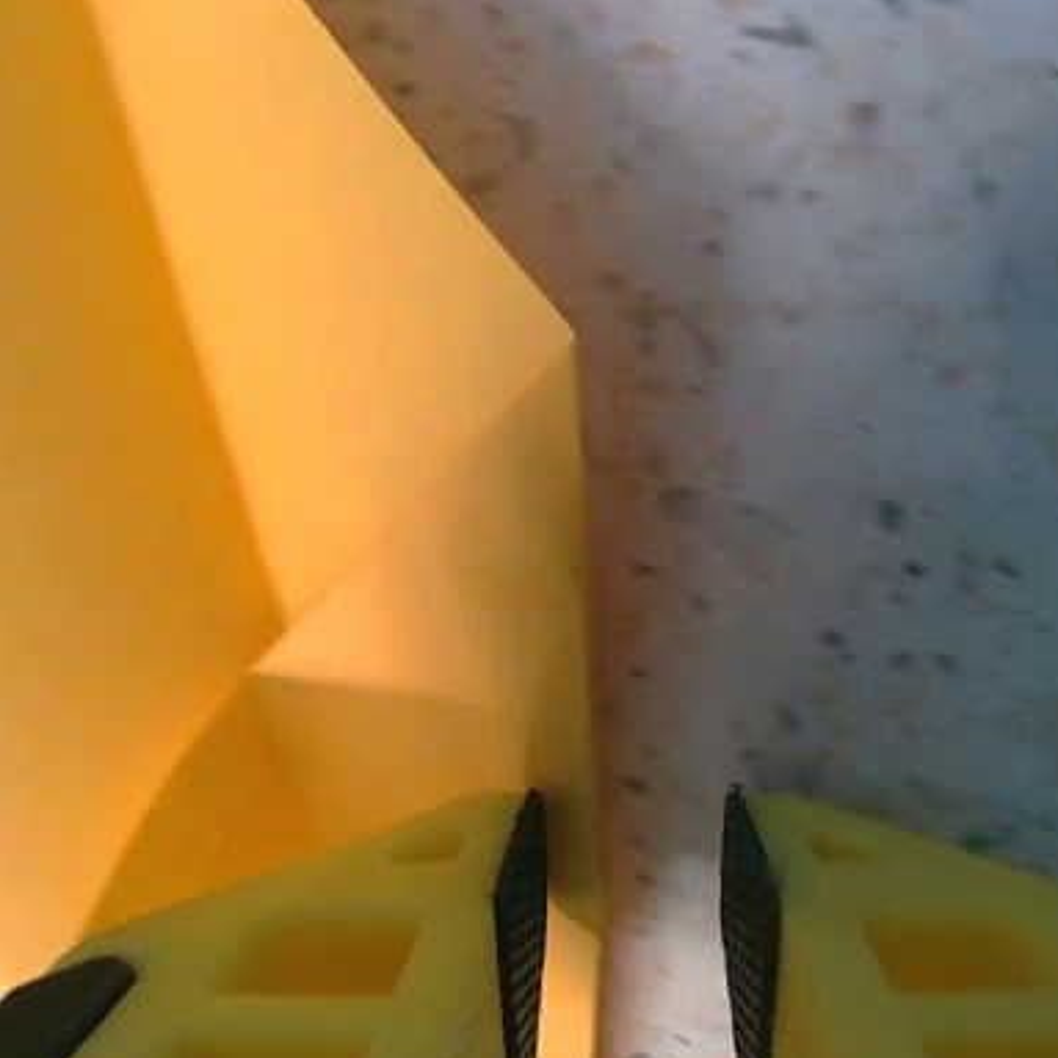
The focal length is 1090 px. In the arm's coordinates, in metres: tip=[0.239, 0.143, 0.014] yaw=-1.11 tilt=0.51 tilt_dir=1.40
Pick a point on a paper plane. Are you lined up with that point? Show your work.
Paper plane: at (92, 382)
Spot straight below the gripper: (663, 810)
Gap right in the image ≈ -0.056 m
Gap up in the image ≈ 0.039 m
Image right, in the arm's axes = (cos(yaw), sin(yaw)) = (cos(-1.11), sin(-1.11)) = (0.445, -0.896)
Image up, in the arm's axes = (-sin(yaw), cos(yaw)) = (0.896, 0.445)
Move = gap right × image right + gap up × image up = -0.056 × (0.445, -0.896) + 0.039 × (0.896, 0.445) = (0.010, 0.068) m
Target = tip + move = (0.239, 0.143) + (0.010, 0.068) = (0.249, 0.211) m
Length of the move = √(0.010² + 0.068²) = 0.069 m
Lined up (within 0.02 m)? 0.069 ≥ 0.02, so no
